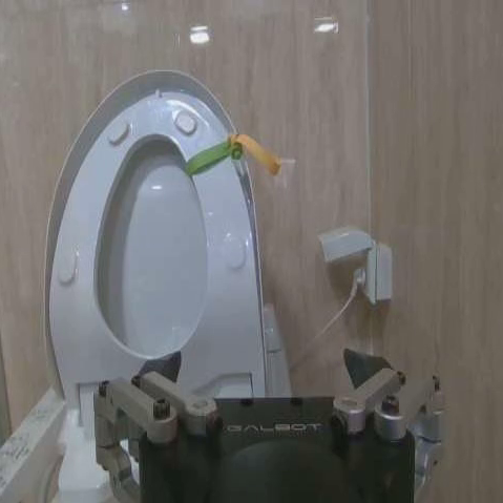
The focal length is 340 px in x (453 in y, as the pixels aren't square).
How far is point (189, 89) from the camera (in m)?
0.645
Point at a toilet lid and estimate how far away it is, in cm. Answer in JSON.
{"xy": [153, 262], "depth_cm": 64.9}
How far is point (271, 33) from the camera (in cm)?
87.7
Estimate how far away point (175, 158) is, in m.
0.643
